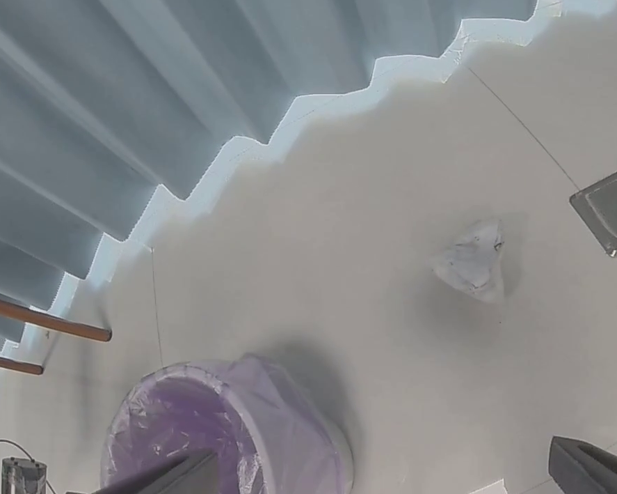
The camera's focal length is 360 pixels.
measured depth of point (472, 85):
625 mm.
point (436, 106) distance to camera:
639 mm.
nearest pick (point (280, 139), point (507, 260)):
Point (507, 260).
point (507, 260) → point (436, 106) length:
343 mm.
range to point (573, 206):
442 mm.
